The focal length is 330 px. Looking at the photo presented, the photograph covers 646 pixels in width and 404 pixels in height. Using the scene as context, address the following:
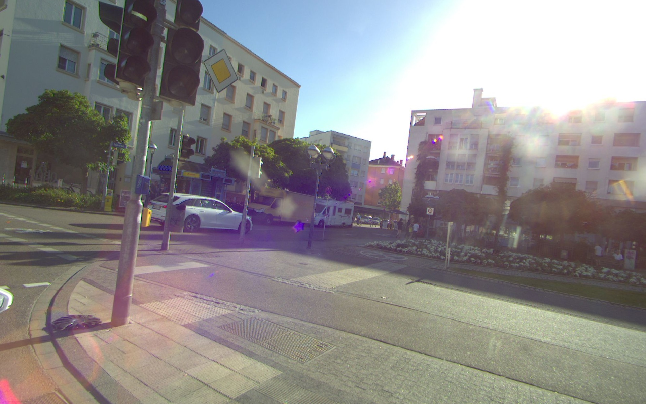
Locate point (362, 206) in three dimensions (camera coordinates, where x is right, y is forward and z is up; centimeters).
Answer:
(897, 7910, 93)

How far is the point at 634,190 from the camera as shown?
39.3 metres

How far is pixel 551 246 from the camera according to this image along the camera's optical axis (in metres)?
27.3

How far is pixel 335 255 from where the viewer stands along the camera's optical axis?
12.2 meters

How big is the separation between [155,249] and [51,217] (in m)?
7.05

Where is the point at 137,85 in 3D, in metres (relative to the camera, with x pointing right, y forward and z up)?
(-1.93, 3.42, 1.25)

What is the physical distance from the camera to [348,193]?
3587cm

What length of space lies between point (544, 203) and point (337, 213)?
55.9ft

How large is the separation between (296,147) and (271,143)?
411 cm

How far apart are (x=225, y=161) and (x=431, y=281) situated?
21382mm

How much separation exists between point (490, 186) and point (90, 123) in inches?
1820

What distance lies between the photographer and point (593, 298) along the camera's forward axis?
930 cm

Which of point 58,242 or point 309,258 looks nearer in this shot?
point 58,242

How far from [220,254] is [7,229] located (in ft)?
18.0

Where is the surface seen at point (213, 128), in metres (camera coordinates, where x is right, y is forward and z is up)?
(-11.75, 35.30, 8.41)

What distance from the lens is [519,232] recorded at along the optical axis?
4499cm

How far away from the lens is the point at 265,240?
49.8 feet

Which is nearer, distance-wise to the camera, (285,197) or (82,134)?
(82,134)

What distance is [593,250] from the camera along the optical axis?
84.1 ft

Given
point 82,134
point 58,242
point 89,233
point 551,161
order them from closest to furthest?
point 58,242, point 89,233, point 82,134, point 551,161

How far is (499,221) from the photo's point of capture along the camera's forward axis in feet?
151

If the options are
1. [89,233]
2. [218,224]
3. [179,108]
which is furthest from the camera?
[218,224]

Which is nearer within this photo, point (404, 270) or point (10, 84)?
point (404, 270)
